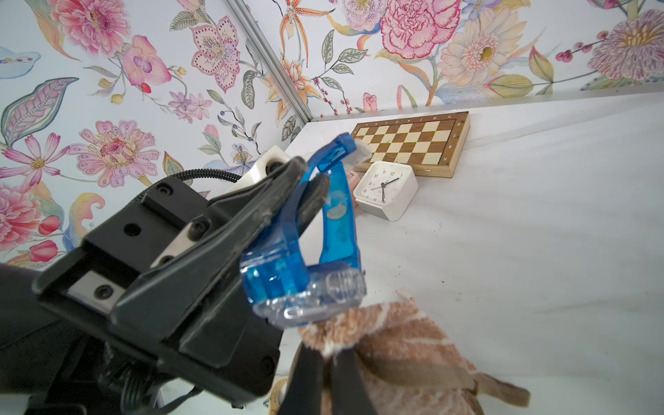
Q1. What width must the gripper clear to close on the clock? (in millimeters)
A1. Close to 94 millimetres.

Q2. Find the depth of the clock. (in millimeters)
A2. It's about 386 millimetres away.

